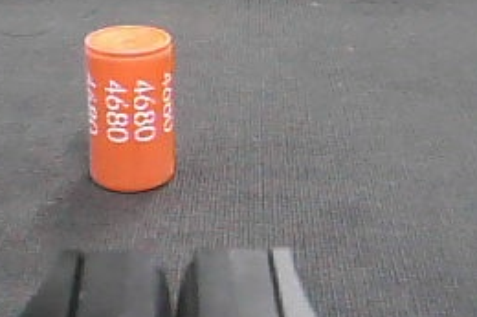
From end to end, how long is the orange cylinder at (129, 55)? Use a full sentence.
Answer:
In the real world, the longest dimension of the orange cylinder at (129, 55) is about 8.6cm.
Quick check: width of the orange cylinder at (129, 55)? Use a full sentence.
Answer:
Side to side, the width of the orange cylinder at (129, 55) is about 4.3cm.
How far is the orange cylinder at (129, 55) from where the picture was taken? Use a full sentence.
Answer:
The distance from the camera to the orange cylinder at (129, 55) comes out to 44.5cm.
